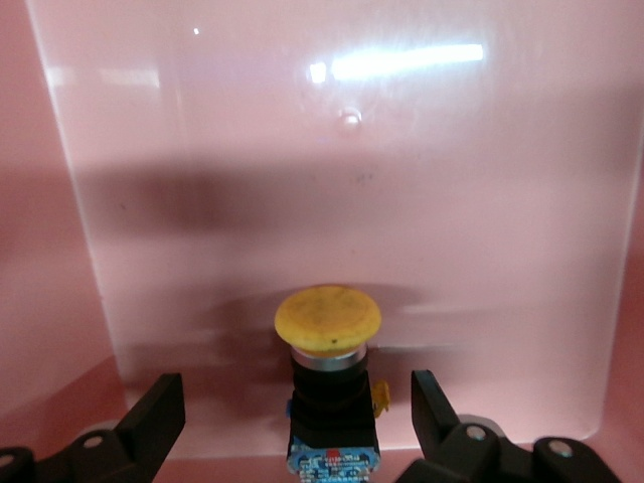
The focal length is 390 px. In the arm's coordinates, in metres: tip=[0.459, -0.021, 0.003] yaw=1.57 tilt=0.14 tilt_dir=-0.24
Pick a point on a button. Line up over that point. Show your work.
Button: pixel (330, 386)
Going straight down, the gripper lands at: (298, 384)
Offset right in the picture ≈ 0.013 m
Offset up in the picture ≈ 0.010 m
Picture right, in the arm's axes = (cos(yaw), sin(yaw)) = (cos(1.57), sin(1.57)) = (0.001, 1.000)
Picture up, in the arm's axes = (-sin(yaw), cos(yaw)) = (-1.000, 0.001)
Move = offset right × picture right + offset up × picture up = 0.013 × (0.001, 1.000) + 0.010 × (-1.000, 0.001) = (-0.010, 0.013) m
New position = tip + move = (0.459, -0.021) + (-0.010, 0.013) = (0.449, -0.008) m
Distance to move = √((-0.010)² + 0.013²) = 0.016 m
Lined up before moving (within 0.02 m)? 0.016 < 0.02, so yes
